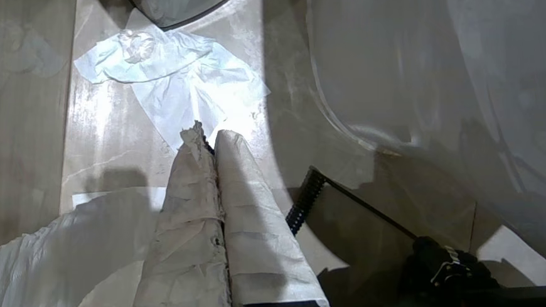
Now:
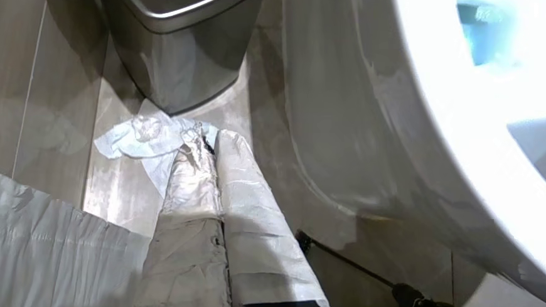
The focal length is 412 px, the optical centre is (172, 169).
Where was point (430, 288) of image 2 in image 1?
[448, 231]
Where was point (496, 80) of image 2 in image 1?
out of view
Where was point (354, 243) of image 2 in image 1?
[370, 183]
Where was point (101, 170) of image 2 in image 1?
[84, 97]
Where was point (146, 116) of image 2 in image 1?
[135, 31]
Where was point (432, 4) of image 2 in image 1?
out of view
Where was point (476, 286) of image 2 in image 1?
[496, 229]
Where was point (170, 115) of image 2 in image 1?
[165, 28]
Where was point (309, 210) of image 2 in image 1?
[324, 145]
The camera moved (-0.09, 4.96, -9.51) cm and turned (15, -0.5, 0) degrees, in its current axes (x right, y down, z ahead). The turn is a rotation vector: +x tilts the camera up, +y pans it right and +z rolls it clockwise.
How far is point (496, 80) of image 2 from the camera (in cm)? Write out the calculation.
Same point in image 1: out of view, so can't triangulate
Depth ~ 46.1 cm
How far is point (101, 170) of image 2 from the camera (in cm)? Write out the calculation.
Same point in image 1: (84, 97)
Lens distortion: small
Corrected for the turn = (84, 97) rotated by (-15, 0.5, 0) degrees = (89, 206)
Disparity in y = 206 - 170 = 36 px
Pixels from centre = 206 - 169 = 37 px
Depth = (focal length * move down - pixels from centre * move ahead) / disparity = (412 * 4.96 - 37 * (-9.51)) / 36 = (2043.52 - (-351.87)) / 36 = 2395.39 / 36 = 66.5 cm
